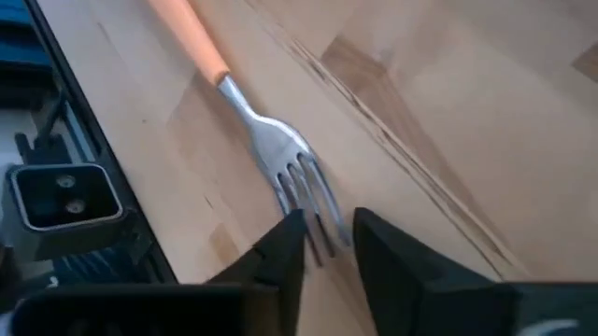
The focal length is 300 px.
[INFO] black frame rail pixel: (x=65, y=200)
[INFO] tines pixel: (x=294, y=173)
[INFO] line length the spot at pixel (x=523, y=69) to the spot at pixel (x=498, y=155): 0.023m
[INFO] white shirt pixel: not in view
